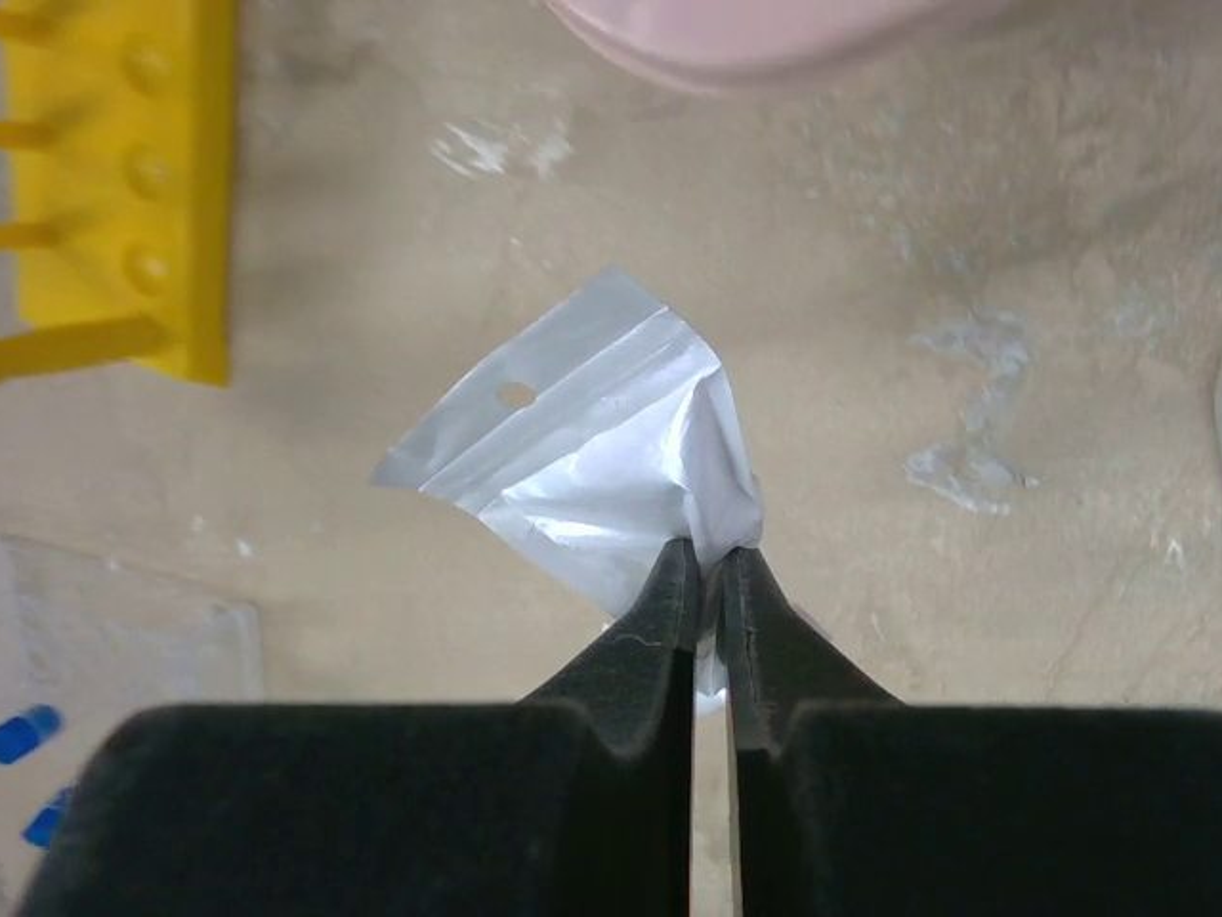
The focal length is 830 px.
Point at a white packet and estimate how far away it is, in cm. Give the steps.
Position in the image: (596, 472)
Edges: (519, 551), (715, 355)
Apparent size = √((715 − 519)² + (551 − 355)²) = 277 px
Real size ≈ 4.9 cm
Depth = focal length × real size ÷ apparent size = 830 × 4.9 ÷ 277 = 14.7 cm
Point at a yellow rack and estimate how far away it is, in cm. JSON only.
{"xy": [113, 134], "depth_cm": 26.0}
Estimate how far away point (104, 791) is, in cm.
3.2
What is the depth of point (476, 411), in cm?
13.8
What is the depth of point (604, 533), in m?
0.145
